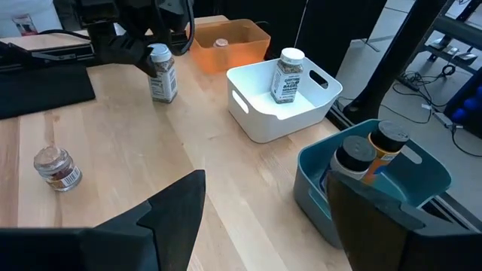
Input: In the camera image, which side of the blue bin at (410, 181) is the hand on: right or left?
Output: Left
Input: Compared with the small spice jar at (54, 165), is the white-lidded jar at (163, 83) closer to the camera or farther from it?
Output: Farther
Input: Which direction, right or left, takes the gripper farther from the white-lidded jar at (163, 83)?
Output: Right
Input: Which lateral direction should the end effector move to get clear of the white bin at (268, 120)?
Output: Left
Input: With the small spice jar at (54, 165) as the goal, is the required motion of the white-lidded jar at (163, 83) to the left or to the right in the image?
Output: Left
